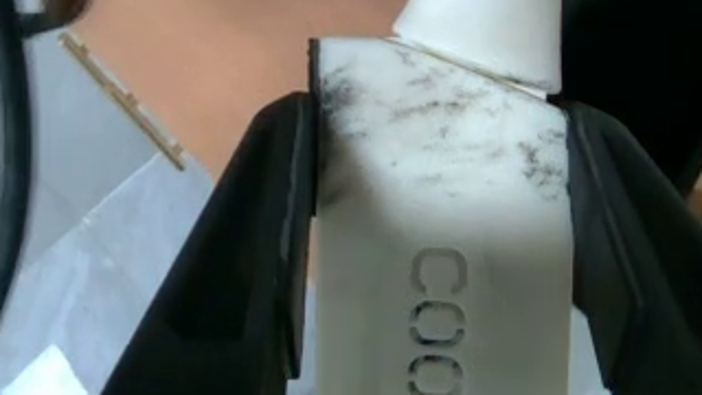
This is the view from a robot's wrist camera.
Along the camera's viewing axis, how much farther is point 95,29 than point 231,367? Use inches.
Approximately 17.2 inches.

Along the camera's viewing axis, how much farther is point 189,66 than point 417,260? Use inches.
Approximately 14.4 inches.

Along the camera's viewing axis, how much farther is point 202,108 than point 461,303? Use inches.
Approximately 13.7 inches.

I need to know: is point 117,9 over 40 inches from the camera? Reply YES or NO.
NO.

